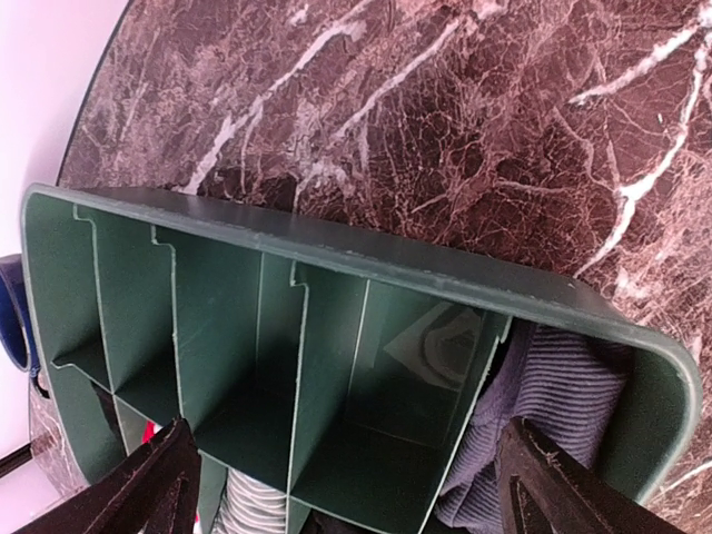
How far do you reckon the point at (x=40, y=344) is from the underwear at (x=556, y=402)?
~273 millimeters.
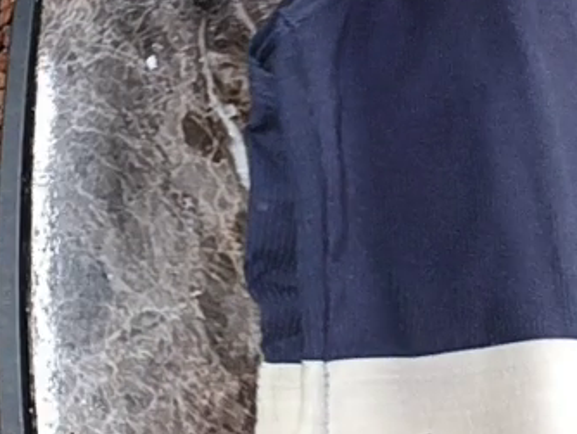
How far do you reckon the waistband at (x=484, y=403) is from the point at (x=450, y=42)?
~125 millimeters.
